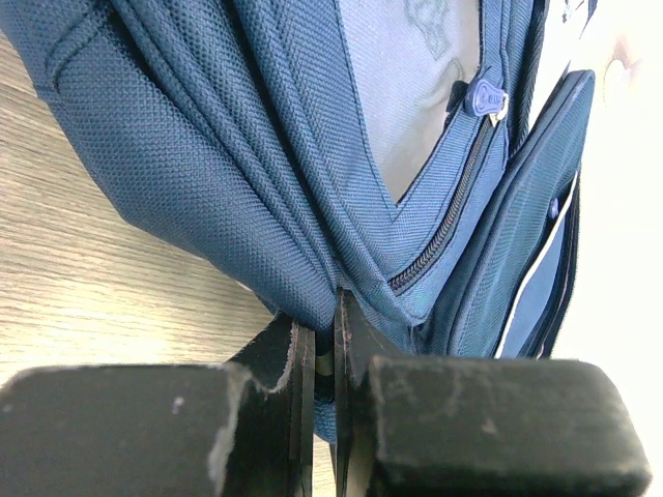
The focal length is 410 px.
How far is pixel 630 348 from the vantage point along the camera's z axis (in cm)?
63.2

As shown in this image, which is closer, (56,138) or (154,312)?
(56,138)

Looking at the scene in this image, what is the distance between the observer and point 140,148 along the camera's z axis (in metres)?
0.084

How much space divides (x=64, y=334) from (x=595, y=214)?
67.5 cm

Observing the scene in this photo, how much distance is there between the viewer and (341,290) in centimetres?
13.8

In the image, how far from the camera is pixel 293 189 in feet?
0.348

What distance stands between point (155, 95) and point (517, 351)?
302 millimetres

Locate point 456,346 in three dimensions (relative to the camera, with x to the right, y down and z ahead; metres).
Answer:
(0.065, 0.050, 0.212)

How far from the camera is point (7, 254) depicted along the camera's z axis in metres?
0.168

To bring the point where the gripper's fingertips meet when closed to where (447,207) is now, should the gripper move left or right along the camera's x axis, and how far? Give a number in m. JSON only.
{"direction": "right", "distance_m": 0.055}

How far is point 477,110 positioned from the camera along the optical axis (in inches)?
7.17

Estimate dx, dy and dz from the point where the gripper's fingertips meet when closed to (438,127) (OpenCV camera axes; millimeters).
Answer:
(50, -73, 31)

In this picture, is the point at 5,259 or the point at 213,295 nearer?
the point at 5,259

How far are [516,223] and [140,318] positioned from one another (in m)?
0.211

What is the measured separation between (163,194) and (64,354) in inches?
5.69

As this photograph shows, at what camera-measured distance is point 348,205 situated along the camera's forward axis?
0.125m

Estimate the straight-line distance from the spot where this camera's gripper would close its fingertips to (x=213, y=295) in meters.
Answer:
0.104

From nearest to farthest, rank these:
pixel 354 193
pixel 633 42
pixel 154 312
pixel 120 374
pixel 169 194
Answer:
1. pixel 120 374
2. pixel 169 194
3. pixel 354 193
4. pixel 154 312
5. pixel 633 42

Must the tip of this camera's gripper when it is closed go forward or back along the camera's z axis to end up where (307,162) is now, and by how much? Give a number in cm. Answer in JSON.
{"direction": "back", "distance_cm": 4.3}

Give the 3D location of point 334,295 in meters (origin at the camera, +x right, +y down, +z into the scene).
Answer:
(0.000, 0.014, 0.126)

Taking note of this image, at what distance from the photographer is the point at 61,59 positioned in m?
0.078

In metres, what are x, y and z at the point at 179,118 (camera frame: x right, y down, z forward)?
(-0.033, -0.029, 0.087)

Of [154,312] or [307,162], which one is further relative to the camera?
[154,312]

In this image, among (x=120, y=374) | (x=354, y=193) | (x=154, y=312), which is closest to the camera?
(x=120, y=374)

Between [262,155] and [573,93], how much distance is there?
9.02 inches

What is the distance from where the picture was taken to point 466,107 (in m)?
0.183

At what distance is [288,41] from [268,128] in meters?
0.020
